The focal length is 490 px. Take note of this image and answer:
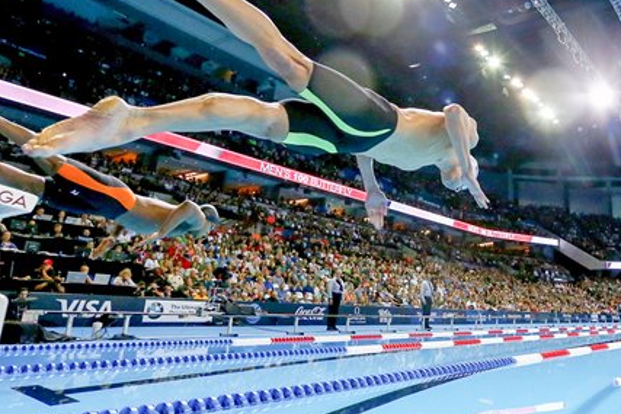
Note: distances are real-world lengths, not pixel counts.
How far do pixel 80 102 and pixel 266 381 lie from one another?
1299 cm

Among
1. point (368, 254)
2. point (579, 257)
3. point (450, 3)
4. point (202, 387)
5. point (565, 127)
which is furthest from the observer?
point (579, 257)

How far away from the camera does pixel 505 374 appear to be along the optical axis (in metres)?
6.56

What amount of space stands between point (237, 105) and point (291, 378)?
3762 mm

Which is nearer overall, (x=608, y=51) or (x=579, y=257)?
(x=608, y=51)

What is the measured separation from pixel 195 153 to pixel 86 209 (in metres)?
13.7

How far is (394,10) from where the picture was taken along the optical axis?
1629cm

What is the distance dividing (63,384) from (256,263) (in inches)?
399

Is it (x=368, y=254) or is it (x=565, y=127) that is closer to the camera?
(x=368, y=254)

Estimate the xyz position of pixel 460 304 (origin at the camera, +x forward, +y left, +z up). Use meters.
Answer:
(21.26, -6.37, -4.11)

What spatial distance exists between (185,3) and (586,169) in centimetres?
3136

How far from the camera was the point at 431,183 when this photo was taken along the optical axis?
30.5m

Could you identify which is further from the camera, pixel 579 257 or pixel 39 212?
pixel 579 257

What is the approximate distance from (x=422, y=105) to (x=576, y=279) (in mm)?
18347

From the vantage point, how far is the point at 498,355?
8.82 meters

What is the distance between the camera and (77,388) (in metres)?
3.94

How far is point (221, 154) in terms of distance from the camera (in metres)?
16.8

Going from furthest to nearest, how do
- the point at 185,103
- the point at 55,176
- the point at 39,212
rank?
1. the point at 39,212
2. the point at 55,176
3. the point at 185,103

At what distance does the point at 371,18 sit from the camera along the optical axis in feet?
56.2

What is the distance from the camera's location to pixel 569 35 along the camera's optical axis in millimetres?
13944

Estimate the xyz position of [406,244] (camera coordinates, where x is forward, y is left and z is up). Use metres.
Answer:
(25.71, -4.99, -1.93)

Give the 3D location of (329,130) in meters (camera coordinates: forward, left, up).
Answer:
(2.67, -0.10, 0.43)

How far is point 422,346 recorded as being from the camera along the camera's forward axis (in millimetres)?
8721
